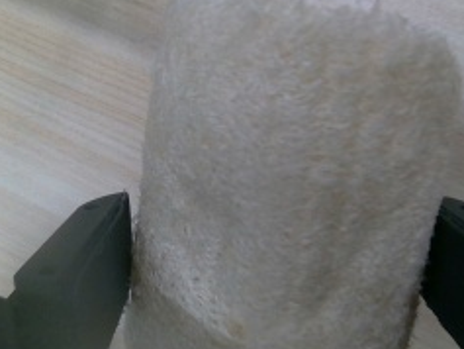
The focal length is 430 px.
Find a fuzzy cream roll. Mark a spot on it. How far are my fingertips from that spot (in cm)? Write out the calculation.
Where the fingertips would meet: at (268, 218), depth ≈ 11.2 cm
Fuzzy cream roll: at (290, 202), depth ≈ 6.5 cm
Forward = object depth − fingertip depth = 6.5 − 11.2 = -4.7 cm
Right of the fingertips ≈ 0.0 cm
Down from the fingertips ≈ -0.5 cm
Total distance = √(forward² + right² + down²) = √((-4.7)² + 0.0² + (-0.5)²) = 4.7 cm
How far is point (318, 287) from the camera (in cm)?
6.9
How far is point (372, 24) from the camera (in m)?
0.06
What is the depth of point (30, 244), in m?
0.15
